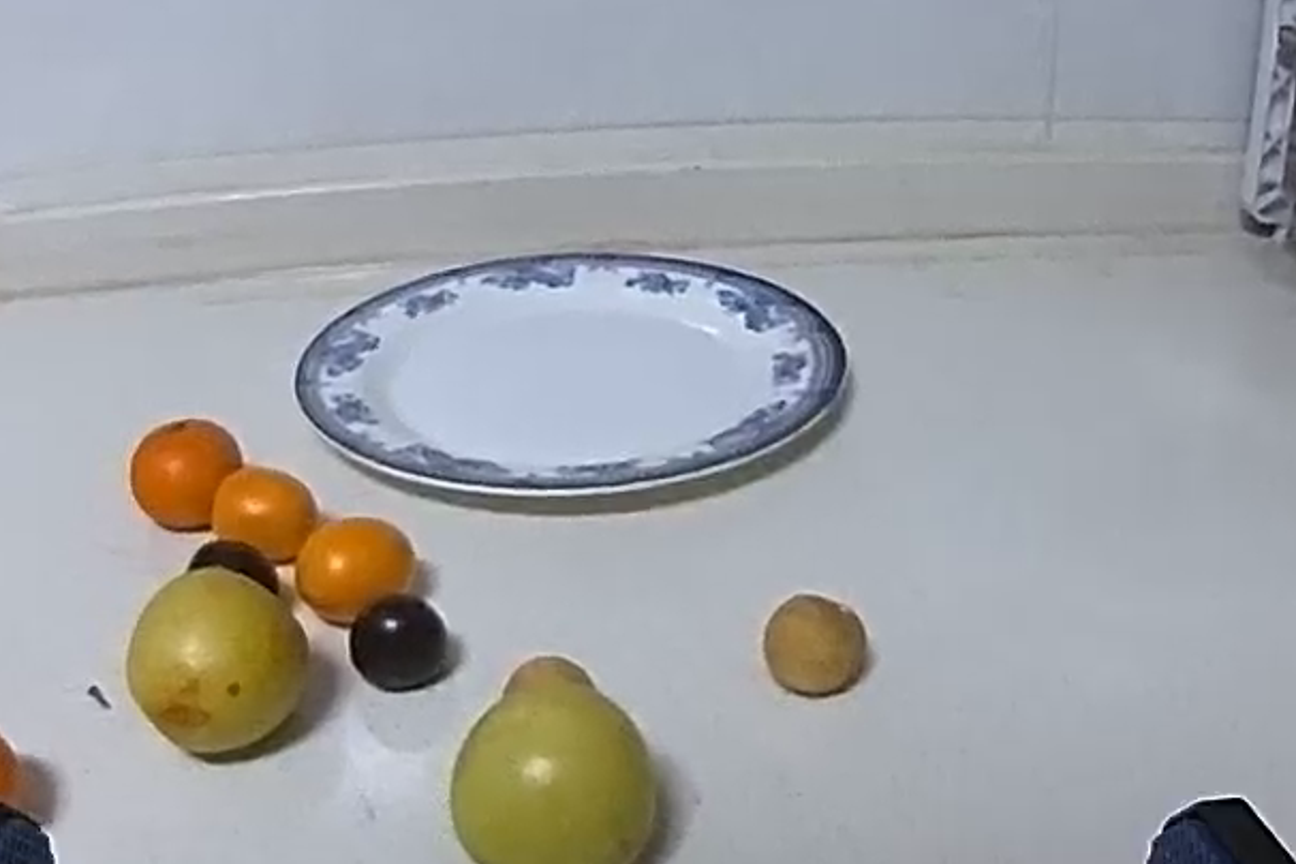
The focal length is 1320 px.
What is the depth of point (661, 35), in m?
0.632
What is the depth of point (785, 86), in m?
0.650
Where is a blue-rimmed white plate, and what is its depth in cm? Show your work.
Location: (574, 373)
Edges: (294, 388), (847, 369)
Size in pixels = √((847 − 294)² + (388 − 369)²) = 553 px
True size ≈ 21.7 cm
Depth = focal length × true size / size in pixels = 1320 × 21.7 / 553 = 51.8 cm
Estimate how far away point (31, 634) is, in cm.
38.7
